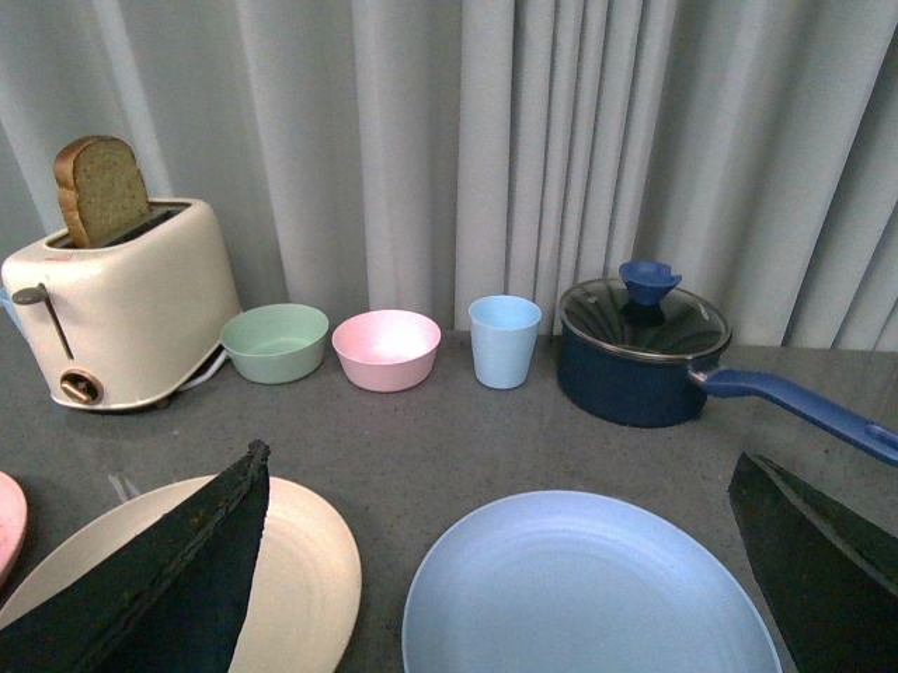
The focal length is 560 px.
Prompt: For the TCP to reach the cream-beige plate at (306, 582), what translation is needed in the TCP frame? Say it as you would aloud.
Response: four inches to the left / ten inches down / seven inches forward

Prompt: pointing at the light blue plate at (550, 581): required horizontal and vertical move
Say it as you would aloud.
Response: two inches to the right / eleven inches down

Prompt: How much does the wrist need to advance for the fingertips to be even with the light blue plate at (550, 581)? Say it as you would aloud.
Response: seven inches

